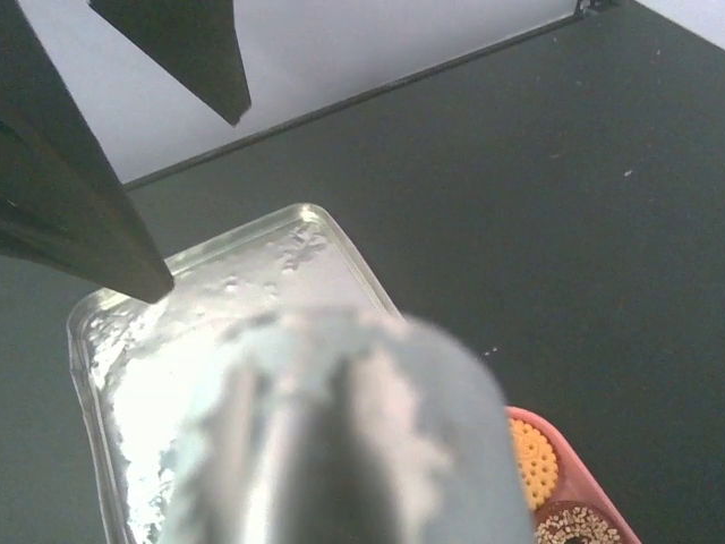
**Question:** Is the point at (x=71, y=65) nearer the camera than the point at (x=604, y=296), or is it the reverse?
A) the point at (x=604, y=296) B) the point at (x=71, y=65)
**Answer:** A)

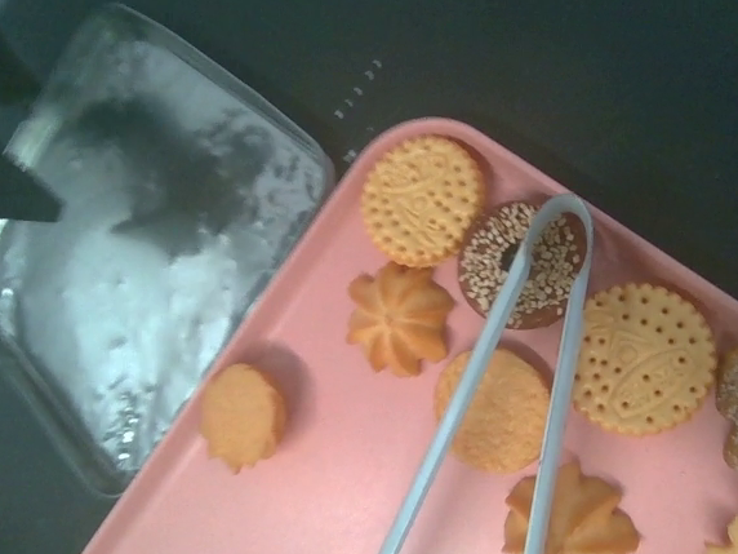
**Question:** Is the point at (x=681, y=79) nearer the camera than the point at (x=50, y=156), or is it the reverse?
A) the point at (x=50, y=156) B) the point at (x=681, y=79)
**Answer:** B)

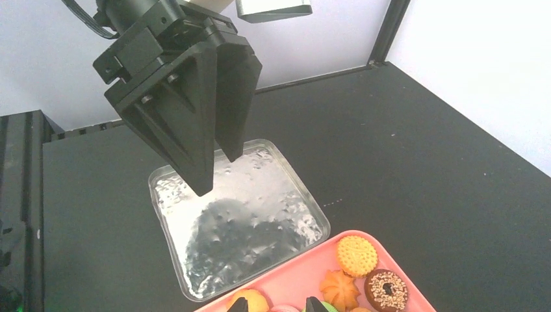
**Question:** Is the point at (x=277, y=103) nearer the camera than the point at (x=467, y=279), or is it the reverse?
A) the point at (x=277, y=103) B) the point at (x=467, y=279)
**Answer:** B)

